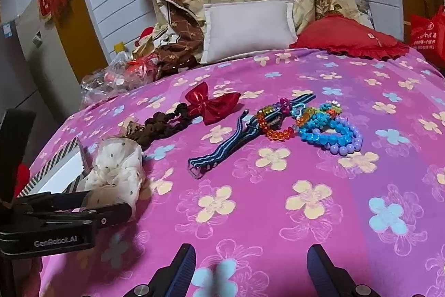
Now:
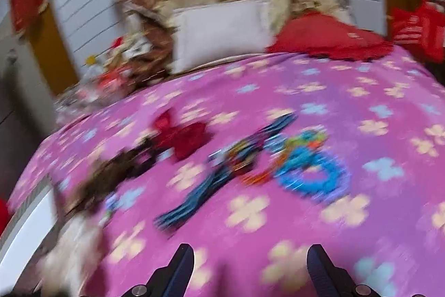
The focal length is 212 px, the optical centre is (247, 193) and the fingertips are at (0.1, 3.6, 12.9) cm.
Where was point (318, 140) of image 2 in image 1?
[335, 110]
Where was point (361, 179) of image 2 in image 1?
[372, 141]
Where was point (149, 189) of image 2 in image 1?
[180, 145]
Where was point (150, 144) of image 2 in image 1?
[180, 113]
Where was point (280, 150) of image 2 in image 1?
[302, 114]
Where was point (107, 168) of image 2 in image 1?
[140, 128]
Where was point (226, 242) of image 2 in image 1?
[254, 179]
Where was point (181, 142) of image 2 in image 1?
[211, 110]
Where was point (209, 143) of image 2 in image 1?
[237, 112]
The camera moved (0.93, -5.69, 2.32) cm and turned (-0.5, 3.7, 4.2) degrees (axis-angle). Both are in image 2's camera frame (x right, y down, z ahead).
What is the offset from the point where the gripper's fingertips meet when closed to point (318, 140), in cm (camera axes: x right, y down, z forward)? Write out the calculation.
Same point in image 1: (335, 110)
Lens distortion: too large to triangulate
Estimated depth ≈ 22.3 cm
Right of the camera ≈ 8.0 cm
Down from the camera ≈ -6.0 cm
From the fingertips = (right, down, depth) - fingertips = (8.0, -6.0, 22.3) - (0.1, 3.6, 12.9) = (7.9, -9.6, 9.4) cm
Between the fingers? no
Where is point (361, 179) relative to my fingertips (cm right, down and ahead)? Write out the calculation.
Same point in image 1: (372, 141)
Lens distortion: too large to triangulate
Estimated depth ≈ 19.3 cm
Right of the camera ≈ 11.6 cm
Down from the camera ≈ -1.5 cm
From the fingertips = (right, down, depth) - fingertips = (11.6, -1.5, 19.3) - (0.1, 3.6, 12.9) = (11.5, -5.1, 6.4) cm
Between the fingers? no
